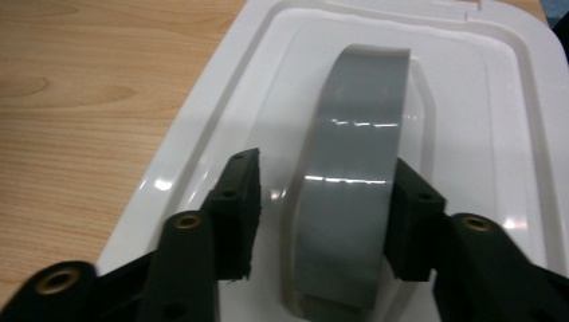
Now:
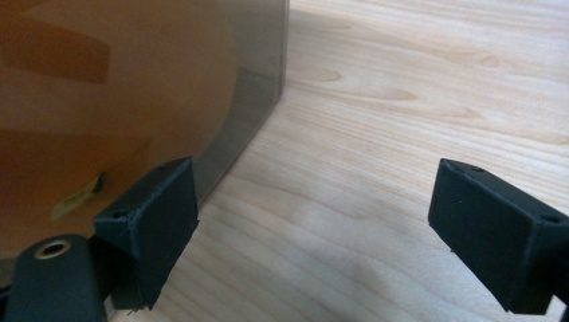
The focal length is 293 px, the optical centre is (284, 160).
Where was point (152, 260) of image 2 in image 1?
on the gripper
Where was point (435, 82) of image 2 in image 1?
[161, 67]
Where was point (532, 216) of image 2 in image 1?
on the gripper
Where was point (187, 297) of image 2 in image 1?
out of view
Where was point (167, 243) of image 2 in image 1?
on the gripper
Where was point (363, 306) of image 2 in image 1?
out of view
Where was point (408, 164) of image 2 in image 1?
[103, 187]
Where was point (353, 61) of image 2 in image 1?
[70, 58]
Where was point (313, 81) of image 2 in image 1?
[11, 98]
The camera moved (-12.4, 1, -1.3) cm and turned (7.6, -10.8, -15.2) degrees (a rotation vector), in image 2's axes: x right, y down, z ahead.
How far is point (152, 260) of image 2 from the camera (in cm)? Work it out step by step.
Same point in image 1: it moves with the camera, so can't triangulate
Estimated depth ≈ 6.8 cm
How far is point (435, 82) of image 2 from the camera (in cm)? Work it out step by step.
Same point in image 1: (161, 67)
Lens distortion: small
Corrected for the turn = (161, 67) rotated by (-7.6, 10.8, 15.2) degrees = (245, 92)
Disparity in x = 245 - 435 = -190 px
Pixels from centre = 245 - 284 = -39 px
Depth = (focal length * move right - pixels from centre * move ahead) / disparity = (293 * (-12.4) - (-39) * (-1.3)) / (-190) = (-3633.2 - 50.7) / (-190) = -3683.9 / (-190) = 19.4 cm
